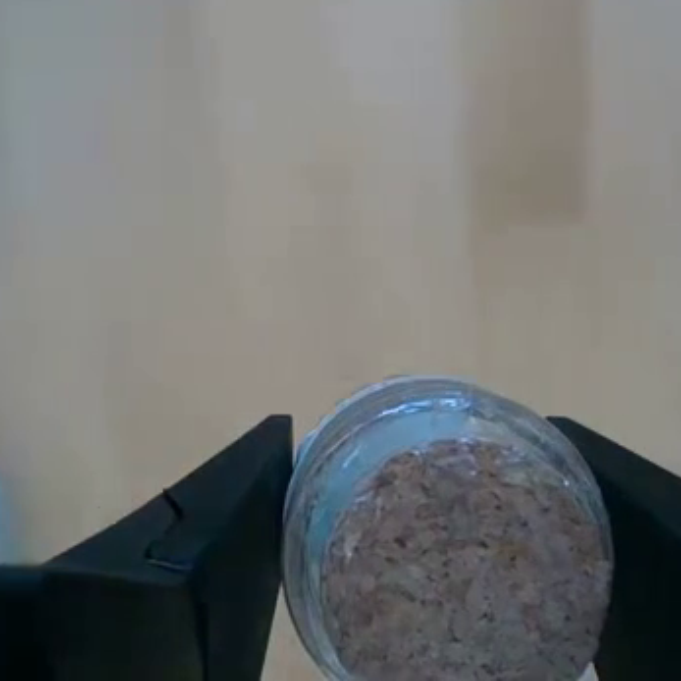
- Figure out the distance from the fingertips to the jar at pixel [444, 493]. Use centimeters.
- 4.3 centimeters.
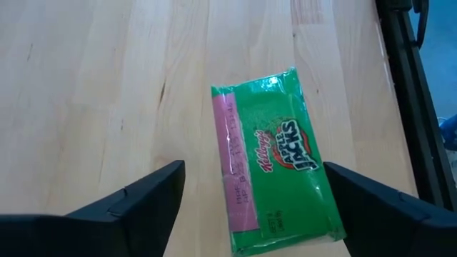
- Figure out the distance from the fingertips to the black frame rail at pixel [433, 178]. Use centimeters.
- 18.8 centimeters.
